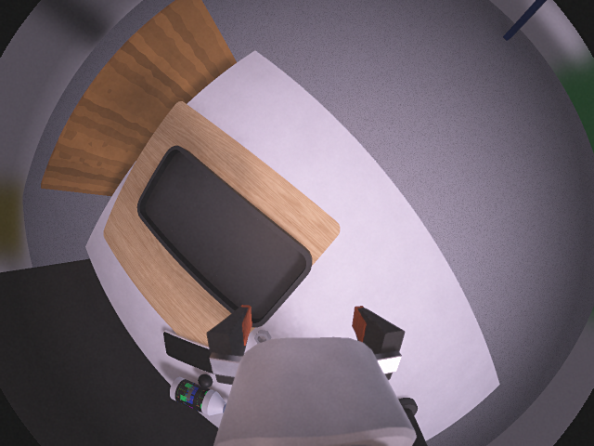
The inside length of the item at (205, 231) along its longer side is 326 mm.
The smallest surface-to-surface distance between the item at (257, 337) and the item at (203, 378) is 168 mm.
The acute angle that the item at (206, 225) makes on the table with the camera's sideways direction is 38°.
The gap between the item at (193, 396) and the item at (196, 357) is 51 mm.
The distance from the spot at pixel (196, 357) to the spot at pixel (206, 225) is 288 mm.
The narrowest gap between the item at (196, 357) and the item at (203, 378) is 9 mm.
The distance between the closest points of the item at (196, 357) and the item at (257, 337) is 88 mm.
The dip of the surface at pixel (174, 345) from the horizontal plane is 0°.
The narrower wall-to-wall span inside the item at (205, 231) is 149 mm.
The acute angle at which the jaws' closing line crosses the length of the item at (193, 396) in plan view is 7°.
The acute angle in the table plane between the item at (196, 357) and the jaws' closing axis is 6°.
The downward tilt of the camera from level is 84°.
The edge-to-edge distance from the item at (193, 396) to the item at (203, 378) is 9 mm.
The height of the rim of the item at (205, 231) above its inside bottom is 17 mm.
